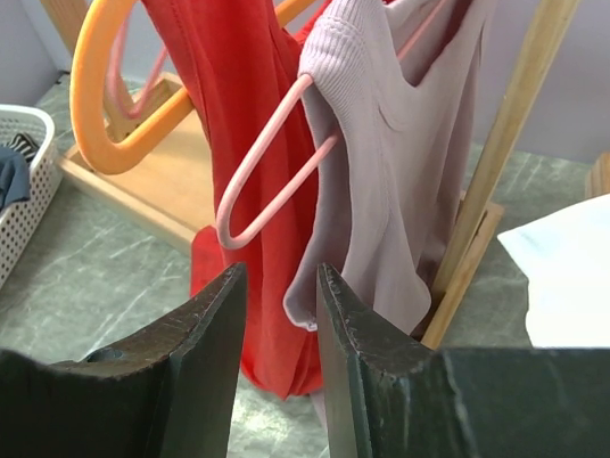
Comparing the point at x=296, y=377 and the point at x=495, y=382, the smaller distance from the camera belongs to the point at x=495, y=382.
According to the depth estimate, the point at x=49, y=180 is 62 cm from the camera.
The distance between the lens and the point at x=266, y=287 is 31 cm.
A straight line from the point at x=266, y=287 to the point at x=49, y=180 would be 47 cm long.
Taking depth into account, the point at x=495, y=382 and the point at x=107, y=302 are 60 cm apart.
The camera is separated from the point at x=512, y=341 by 50 cm.
